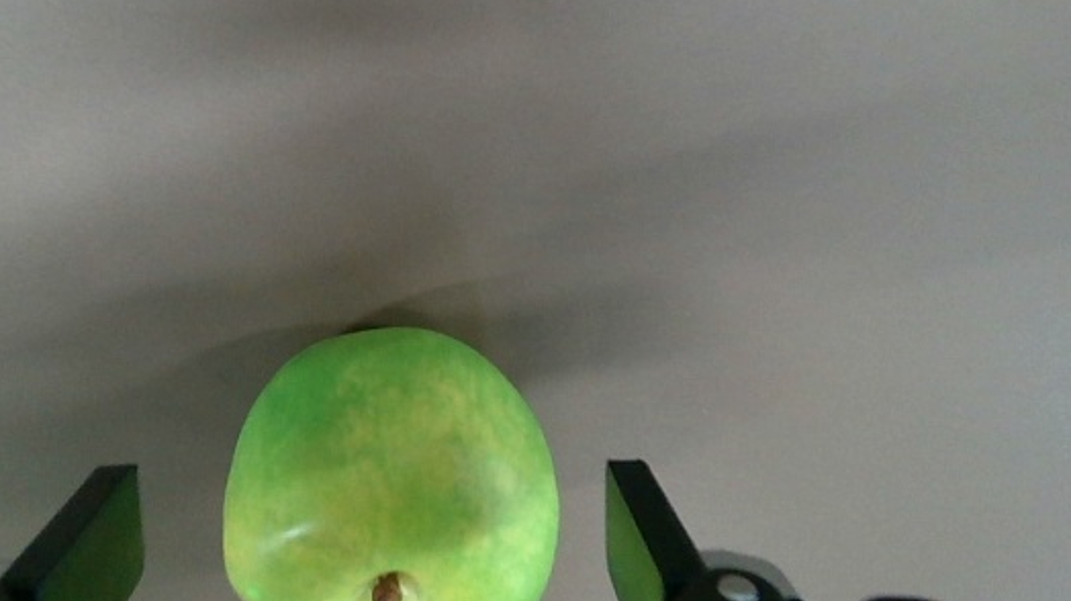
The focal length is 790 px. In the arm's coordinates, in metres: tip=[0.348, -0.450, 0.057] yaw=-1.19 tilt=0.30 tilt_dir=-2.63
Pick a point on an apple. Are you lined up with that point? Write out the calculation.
Apple: at (389, 495)
Going straight down, the gripper lands at: (374, 435)
Offset right in the picture ≈ 0.003 m
Offset up in the picture ≈ -0.009 m
Picture right, in the arm's axes = (cos(yaw), sin(yaw)) = (cos(-1.19), sin(-1.19)) = (0.372, -0.928)
Picture up, in the arm's axes = (-sin(yaw), cos(yaw)) = (0.928, 0.372)
Move = offset right * picture right + offset up * picture up = 0.003 * (0.372, -0.928) + (-0.009) * (0.928, 0.372) = (-0.007, -0.006) m
New position = tip + move = (0.348, -0.450) + (-0.007, -0.006) = (0.341, -0.456) m
Distance to move = sqrt((-0.007)^2 + (-0.006)^2) = 0.009 m
Lined up (within 0.02 m)? 0.009 < 0.02, so yes
